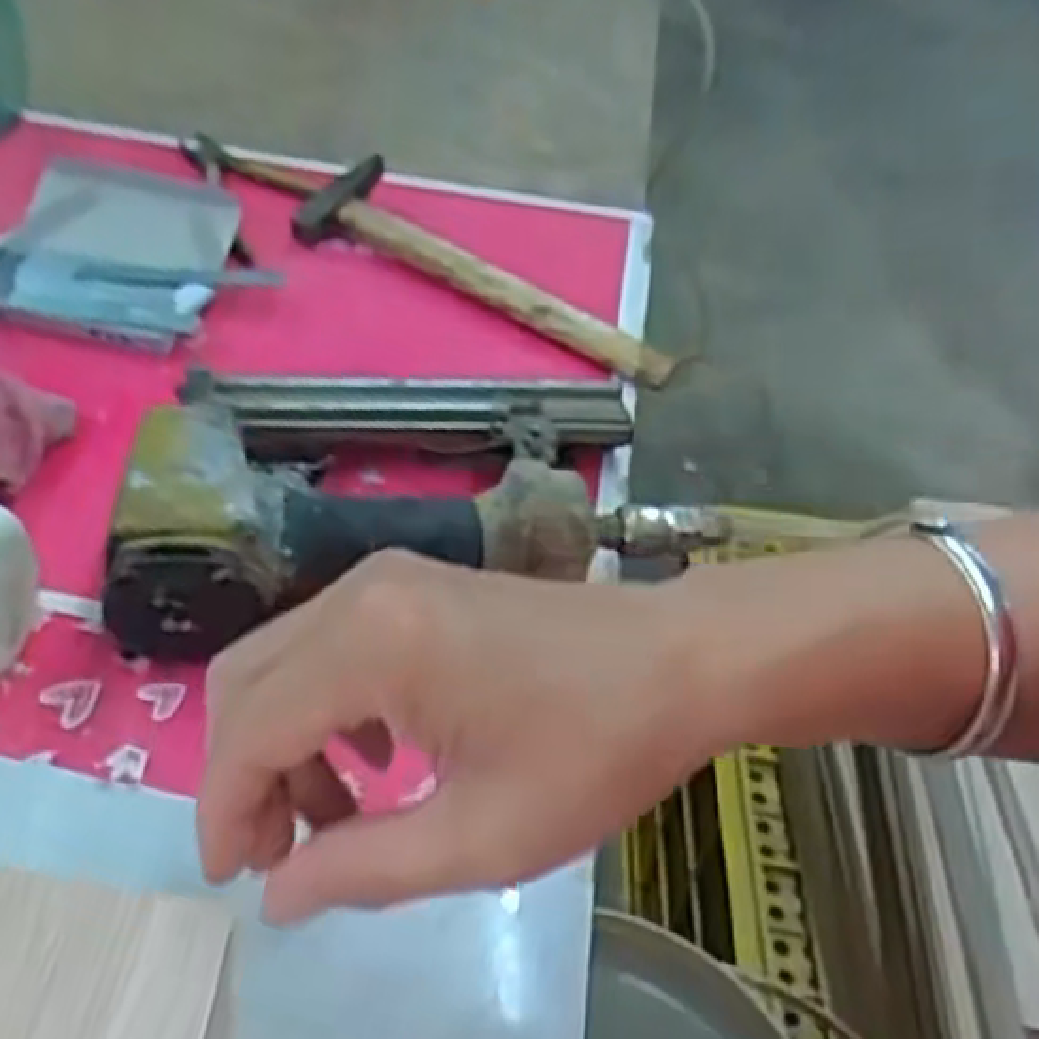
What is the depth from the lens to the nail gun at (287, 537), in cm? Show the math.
Edges: (112, 642), (692, 514)
True size across the view ≈ 26.1 cm
Apparent size = sqrt((692 - 112)^2 + (642 - 514)^2) = 594 px
Focal length ≈ 1220 px
Distance from the camera = focal length * true size / apparent size = 1220 * 26.1 / 594 = 53.6 cm
